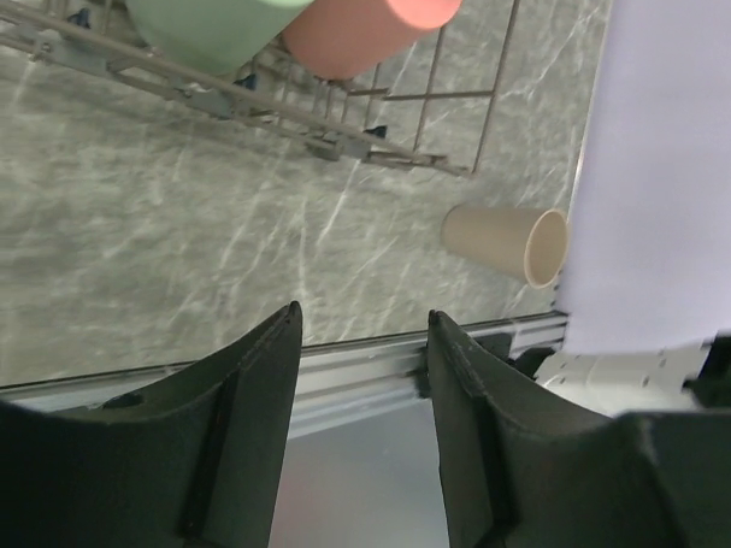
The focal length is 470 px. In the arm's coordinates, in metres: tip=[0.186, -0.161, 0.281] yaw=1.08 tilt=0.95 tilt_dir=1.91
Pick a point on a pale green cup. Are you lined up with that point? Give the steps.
Pale green cup: at (210, 18)
Where the gripper would land, going straight down: (122, 220)
Gap right in the picture ~ 0.018 m
Gap up in the picture ~ 0.115 m
Picture right, in the arm's axes = (cos(yaw), sin(yaw)) = (cos(1.08), sin(1.08)) = (0.471, 0.882)
Picture up, in the arm's axes = (-sin(yaw), cos(yaw)) = (-0.882, 0.471)
Move = gap right * picture right + gap up * picture up = 0.018 * (0.471, 0.882) + 0.115 * (-0.882, 0.471) = (-0.093, 0.070) m
Target = tip + move = (0.186, -0.161) + (-0.093, 0.070) = (0.093, -0.091) m
Length of the move = sqrt((-0.093)**2 + 0.070**2) = 0.116 m
Lined up (within 0.02 m)? 0.116 >= 0.02, so no
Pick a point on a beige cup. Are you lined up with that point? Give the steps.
Beige cup: at (518, 241)
Where the gripper would land, going straight down: (122, 220)
Gap right in the picture ~ 0.336 m
Gap up in the picture ~ -0.041 m
Picture right, in the arm's axes = (cos(yaw), sin(yaw)) = (cos(1.08), sin(1.08)) = (0.471, 0.882)
Picture up, in the arm's axes = (-sin(yaw), cos(yaw)) = (-0.882, 0.471)
Move = gap right * picture right + gap up * picture up = 0.336 * (0.471, 0.882) + (-0.041) * (-0.882, 0.471) = (0.194, 0.277) m
Target = tip + move = (0.186, -0.161) + (0.194, 0.277) = (0.380, 0.116) m
Length of the move = sqrt(0.194**2 + 0.277**2) = 0.338 m
Lined up (within 0.02 m)? 0.338 >= 0.02, so no
